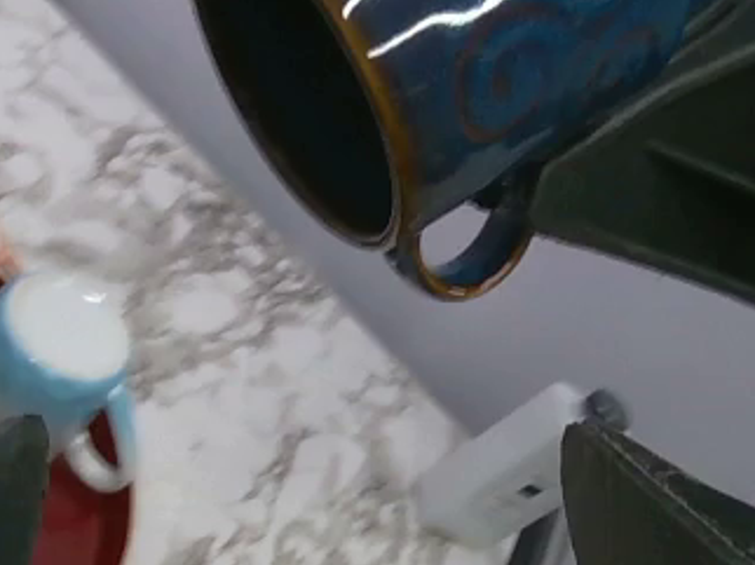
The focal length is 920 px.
To center on the red tray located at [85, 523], the arm must translate left.
Laterally, the handle located at [106, 477] lies away from the gripper tips by 13.1cm to the left.
Ignoring sideways offset, the red tray is ahead of the fingertips along the gripper's axis by 17.5cm.
For the fingertips to be even with the handle located at [106, 477], the arm must advance 19.7cm.
